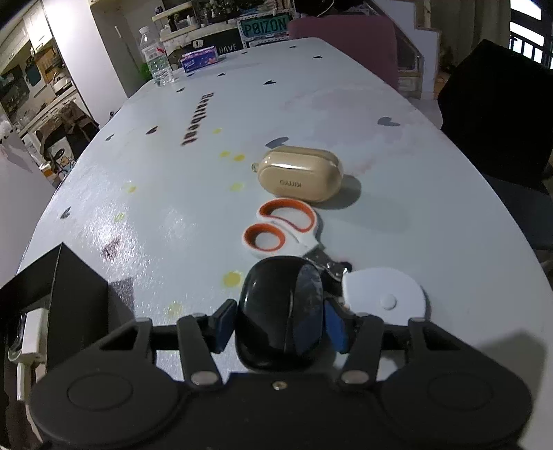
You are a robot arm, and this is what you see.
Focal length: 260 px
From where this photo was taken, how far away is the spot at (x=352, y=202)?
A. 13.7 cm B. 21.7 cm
B
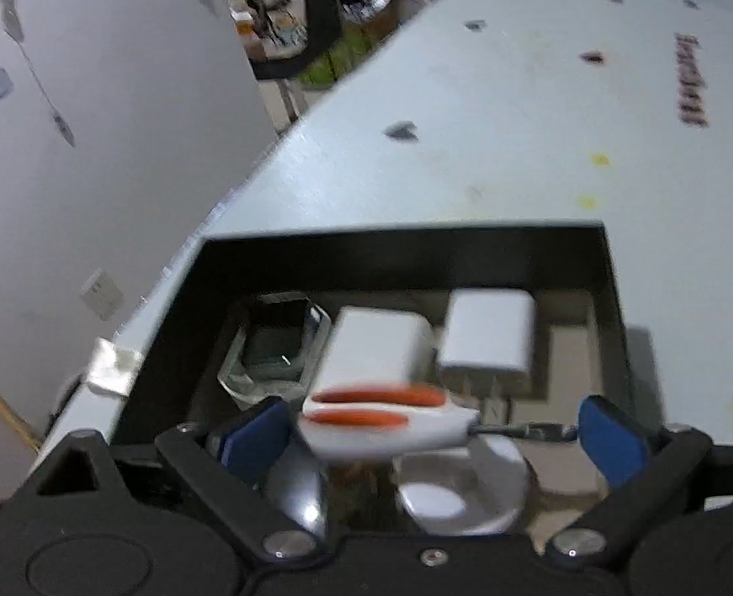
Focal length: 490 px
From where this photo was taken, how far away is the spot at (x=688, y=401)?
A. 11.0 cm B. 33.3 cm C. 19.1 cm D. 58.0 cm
C
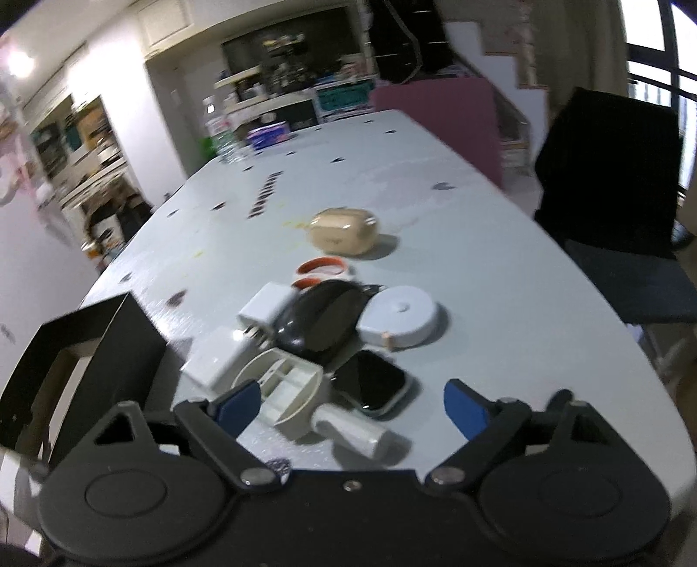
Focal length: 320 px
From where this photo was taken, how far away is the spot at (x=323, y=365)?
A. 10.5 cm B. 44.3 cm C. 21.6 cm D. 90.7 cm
C
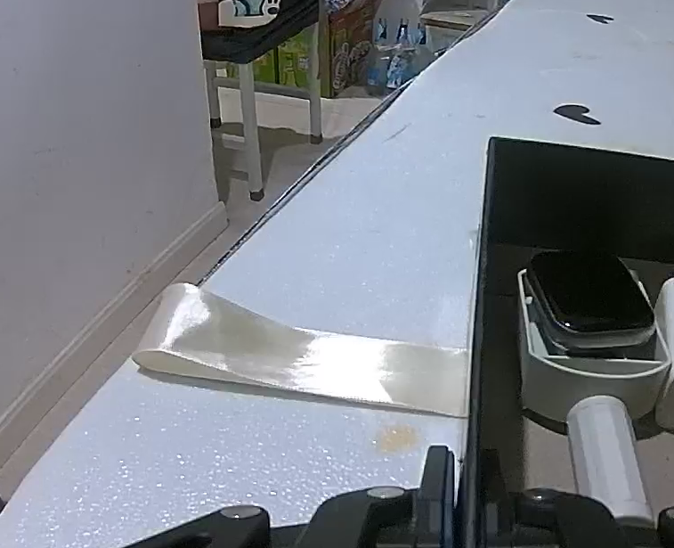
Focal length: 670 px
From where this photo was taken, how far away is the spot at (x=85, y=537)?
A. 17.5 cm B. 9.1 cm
A
